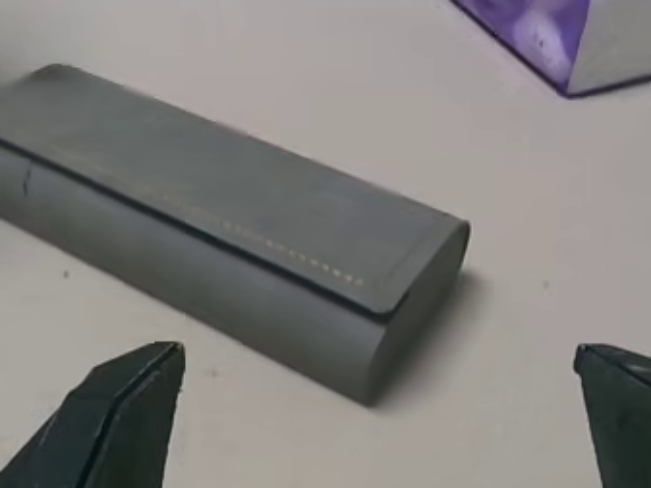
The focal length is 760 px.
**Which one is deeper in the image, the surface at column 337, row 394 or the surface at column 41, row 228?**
The surface at column 41, row 228.

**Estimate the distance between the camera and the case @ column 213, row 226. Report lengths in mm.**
205 millimeters.

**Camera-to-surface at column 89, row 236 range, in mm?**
221 millimeters.

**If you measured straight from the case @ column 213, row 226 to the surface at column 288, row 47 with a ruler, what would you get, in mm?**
156 millimeters.

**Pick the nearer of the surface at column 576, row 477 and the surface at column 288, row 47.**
The surface at column 576, row 477.

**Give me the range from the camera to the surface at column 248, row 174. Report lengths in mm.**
222 millimeters.

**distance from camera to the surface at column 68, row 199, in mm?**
220 millimeters.

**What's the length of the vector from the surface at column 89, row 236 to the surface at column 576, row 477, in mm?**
148 millimeters.

